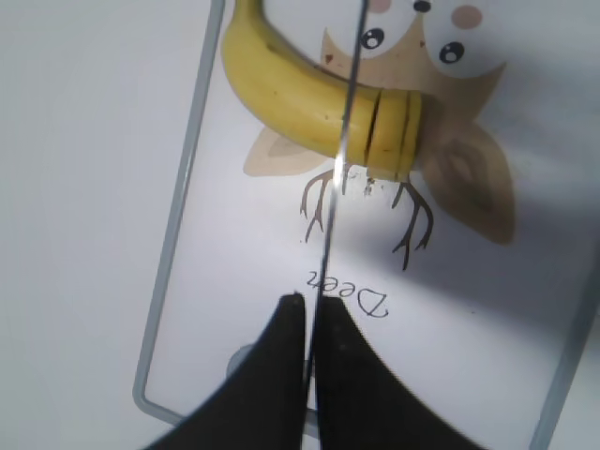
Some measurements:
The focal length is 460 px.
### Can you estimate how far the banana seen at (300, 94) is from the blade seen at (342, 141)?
My estimate is 2.7cm.

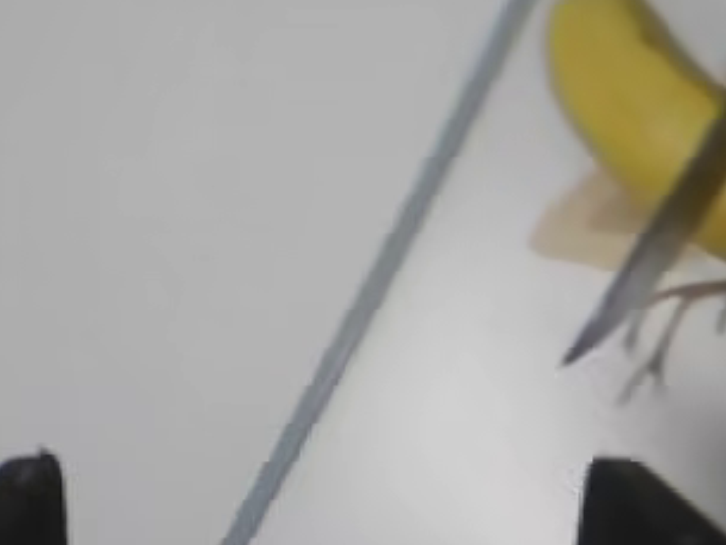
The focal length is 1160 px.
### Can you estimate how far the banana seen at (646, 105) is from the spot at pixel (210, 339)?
My estimate is 15.4cm.

